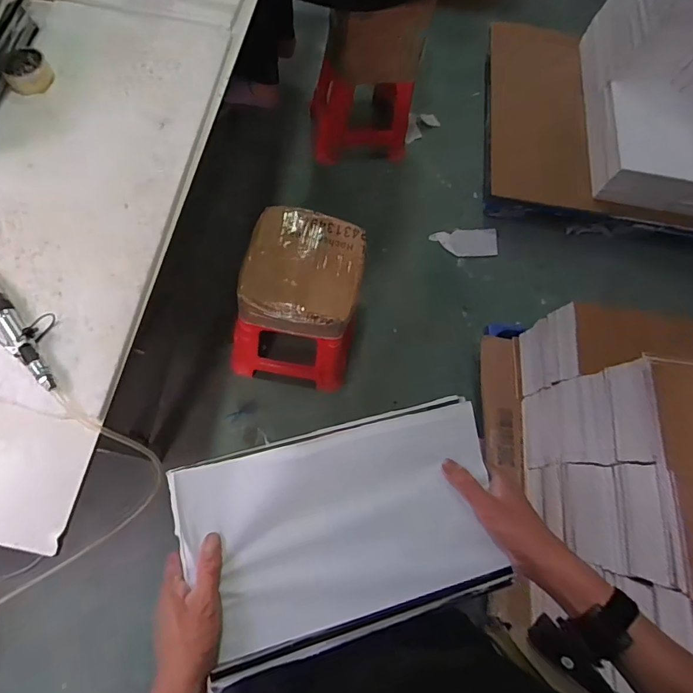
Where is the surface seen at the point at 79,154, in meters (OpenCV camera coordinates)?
(-0.499, -0.358, 0.763)

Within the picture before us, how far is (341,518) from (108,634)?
3.590 feet

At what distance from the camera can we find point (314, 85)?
1987mm

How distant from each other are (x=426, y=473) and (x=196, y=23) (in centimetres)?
103.7

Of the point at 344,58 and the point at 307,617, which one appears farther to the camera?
the point at 344,58

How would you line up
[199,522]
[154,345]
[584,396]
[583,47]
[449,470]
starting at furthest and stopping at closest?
[583,47]
[154,345]
[584,396]
[449,470]
[199,522]

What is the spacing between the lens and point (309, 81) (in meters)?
1.983

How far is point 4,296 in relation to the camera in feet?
2.095

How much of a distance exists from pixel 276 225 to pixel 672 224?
1.548 m

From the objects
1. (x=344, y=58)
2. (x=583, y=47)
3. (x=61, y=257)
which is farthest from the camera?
(x=583, y=47)

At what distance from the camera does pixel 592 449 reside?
116.4cm

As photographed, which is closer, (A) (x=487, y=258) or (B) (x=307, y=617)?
(B) (x=307, y=617)

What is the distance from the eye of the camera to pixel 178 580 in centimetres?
47.4

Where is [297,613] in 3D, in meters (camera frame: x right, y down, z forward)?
(-0.059, 0.288, 0.526)

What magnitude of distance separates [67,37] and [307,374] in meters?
1.073

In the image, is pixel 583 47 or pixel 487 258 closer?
pixel 487 258

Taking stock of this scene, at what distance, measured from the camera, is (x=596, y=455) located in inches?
45.05

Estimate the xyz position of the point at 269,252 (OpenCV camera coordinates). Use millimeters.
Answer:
(-198, -240, 1105)

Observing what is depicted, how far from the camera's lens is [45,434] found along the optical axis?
62.3 cm

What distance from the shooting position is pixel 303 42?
74.29 inches

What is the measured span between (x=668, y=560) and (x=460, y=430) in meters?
0.605

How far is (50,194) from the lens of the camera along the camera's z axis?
73.2 cm

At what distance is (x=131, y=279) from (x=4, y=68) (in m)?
0.539
